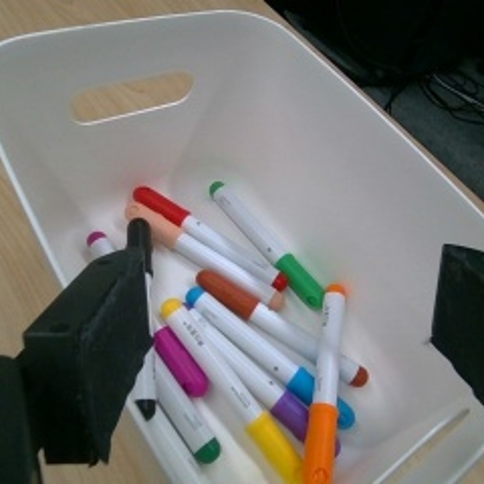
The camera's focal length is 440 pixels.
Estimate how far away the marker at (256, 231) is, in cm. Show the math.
Real size ≈ 13.1 cm
Edges: (213, 183), (322, 305)
Apparent size = √((322 - 213)² + (305 - 183)²) = 164 px
Depth = focal length · real size / apparent size = 440 · 13.1 / 164 = 35.1 cm
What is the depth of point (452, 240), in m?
0.235
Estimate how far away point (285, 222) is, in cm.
34.1
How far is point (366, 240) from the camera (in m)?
0.286
